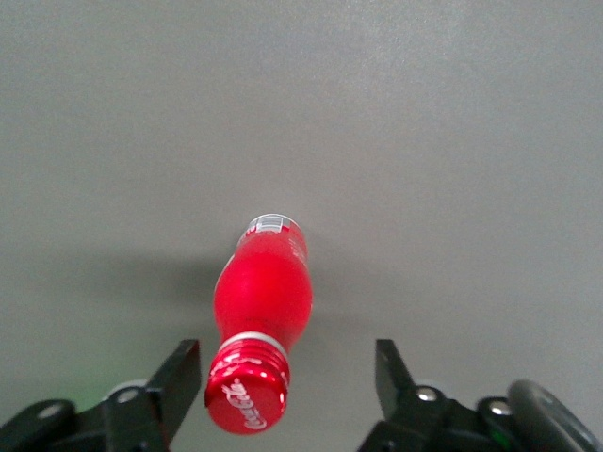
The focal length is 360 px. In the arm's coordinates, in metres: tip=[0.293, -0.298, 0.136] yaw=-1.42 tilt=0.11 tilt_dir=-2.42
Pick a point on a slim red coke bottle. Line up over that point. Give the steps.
Slim red coke bottle: at (265, 293)
Spot straight below the gripper: (282, 351)
Error right in the image ≈ -0.007 m
Error up in the image ≈ 0.025 m
Image right, in the arm's axes = (cos(yaw), sin(yaw)) = (cos(-1.42), sin(-1.42)) = (0.150, -0.989)
Image up, in the arm's axes = (-sin(yaw), cos(yaw)) = (0.989, 0.150)
Move = error right · image right + error up · image up = -0.007 · (0.150, -0.989) + 0.025 · (0.989, 0.150) = (0.024, 0.011) m
New position = tip + move = (0.293, -0.298) + (0.024, 0.011) = (0.317, -0.287) m
Length of the move = √(0.024² + 0.011²) = 0.026 m
Lined up already (within 0.02 m)? 0.026 ≥ 0.02, so no
